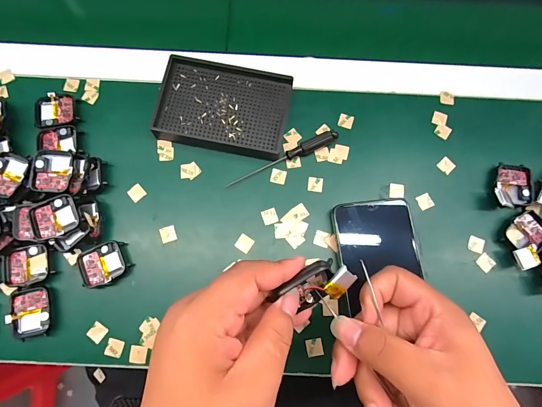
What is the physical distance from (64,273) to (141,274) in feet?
0.248

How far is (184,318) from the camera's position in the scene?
165 mm

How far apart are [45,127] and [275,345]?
331mm

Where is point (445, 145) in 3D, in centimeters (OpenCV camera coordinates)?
(19.2, -6.5, 35.1)

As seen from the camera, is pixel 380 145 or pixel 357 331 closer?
pixel 357 331

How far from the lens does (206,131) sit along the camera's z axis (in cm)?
33.0

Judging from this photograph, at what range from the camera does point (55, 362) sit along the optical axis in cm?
28.9

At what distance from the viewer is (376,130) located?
35.2 centimetres

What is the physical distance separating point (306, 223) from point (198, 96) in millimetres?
179

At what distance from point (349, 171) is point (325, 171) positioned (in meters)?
0.027

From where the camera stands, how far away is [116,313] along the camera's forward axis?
0.303 meters

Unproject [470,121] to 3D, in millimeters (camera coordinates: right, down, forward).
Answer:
(223, -92, 356)

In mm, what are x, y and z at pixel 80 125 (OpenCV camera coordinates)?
(-210, -85, 339)

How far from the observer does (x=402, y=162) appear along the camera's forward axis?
1.127 ft

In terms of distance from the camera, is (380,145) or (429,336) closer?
(429,336)

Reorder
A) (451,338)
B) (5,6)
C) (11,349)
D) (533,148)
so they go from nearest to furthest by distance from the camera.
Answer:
(451,338), (11,349), (533,148), (5,6)

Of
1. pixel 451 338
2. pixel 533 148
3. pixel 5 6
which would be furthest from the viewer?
pixel 5 6

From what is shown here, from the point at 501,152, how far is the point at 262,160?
26.3cm

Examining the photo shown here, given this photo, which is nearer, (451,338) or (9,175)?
(451,338)

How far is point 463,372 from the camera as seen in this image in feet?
0.588

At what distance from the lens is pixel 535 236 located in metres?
0.323

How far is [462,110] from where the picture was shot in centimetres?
35.7

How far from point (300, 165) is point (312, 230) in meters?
0.071
